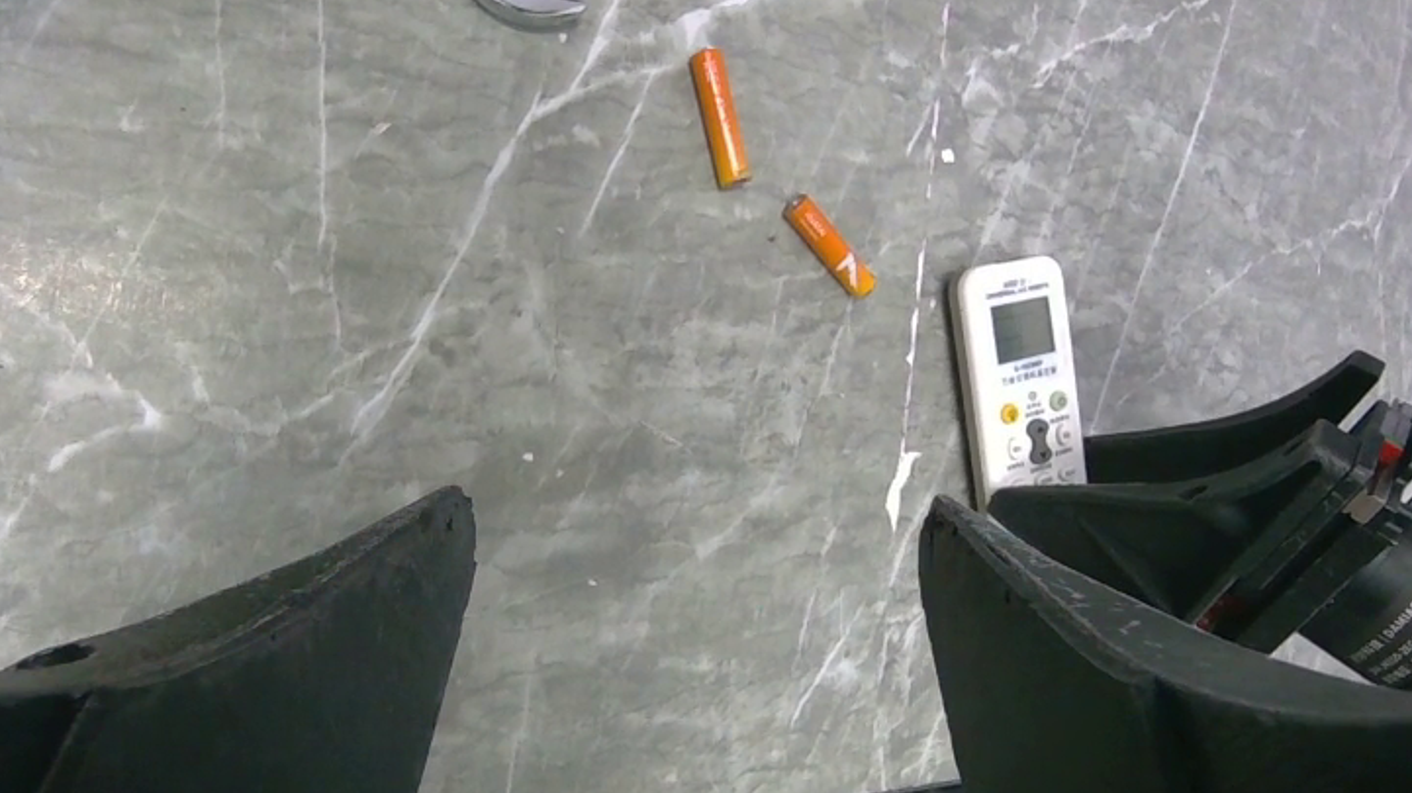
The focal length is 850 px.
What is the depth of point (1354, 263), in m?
0.548
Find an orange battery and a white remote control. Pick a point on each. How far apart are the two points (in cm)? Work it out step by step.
Orange battery: pixel (803, 216), depth ≈ 29.3 cm
White remote control: pixel (1017, 373), depth ≈ 33.9 cm
Gap in the image plane ≈ 10.4 cm
Depth gap = 33.9 - 29.3 = 4.6 cm
Total distance = sqrt(gap in the image plane^2 + depth gap^2) = sqrt(10.4^2 + 4.6^2) = 11.4 cm
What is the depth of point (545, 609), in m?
0.254
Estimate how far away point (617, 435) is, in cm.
26.6
